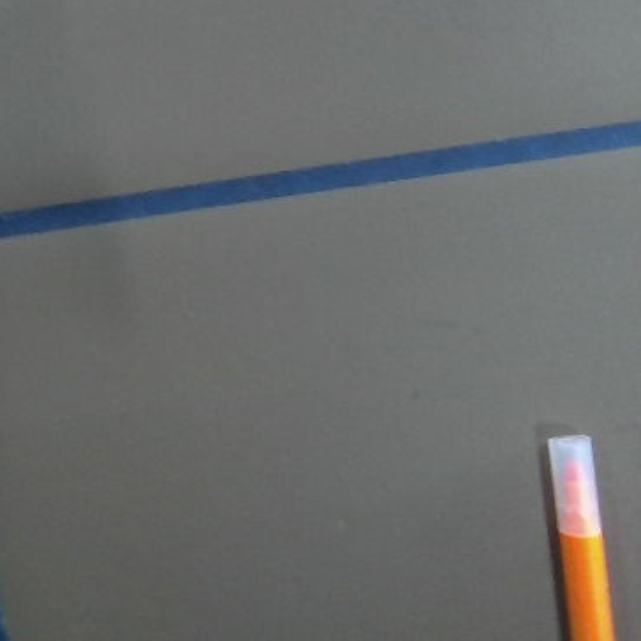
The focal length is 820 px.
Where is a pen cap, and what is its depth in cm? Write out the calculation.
Pixel: (569, 453)
Edges: (568, 437), (581, 535)
Size in the image = sqrt((581 - 568)^2 + (535 - 437)^2) = 99 px
Physical size: about 3.9 cm
Depth = focal length * physical size / size in the image = 820 * 3.9 / 99 = 32.3 cm
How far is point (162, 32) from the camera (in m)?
0.317
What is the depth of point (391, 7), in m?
0.318
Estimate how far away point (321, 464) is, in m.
0.321
